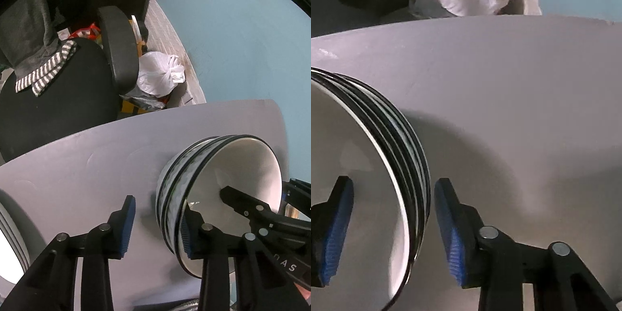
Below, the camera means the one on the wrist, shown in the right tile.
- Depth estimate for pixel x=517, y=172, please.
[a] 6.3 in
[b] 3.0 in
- [a] 6.3 in
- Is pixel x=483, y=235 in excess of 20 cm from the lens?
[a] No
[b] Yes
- [a] No
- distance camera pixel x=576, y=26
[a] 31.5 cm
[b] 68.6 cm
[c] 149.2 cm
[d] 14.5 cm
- [d] 14.5 cm
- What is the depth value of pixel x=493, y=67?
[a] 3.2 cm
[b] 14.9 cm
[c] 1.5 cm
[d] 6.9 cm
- [b] 14.9 cm
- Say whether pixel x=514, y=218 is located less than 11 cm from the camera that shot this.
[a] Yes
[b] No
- [b] No
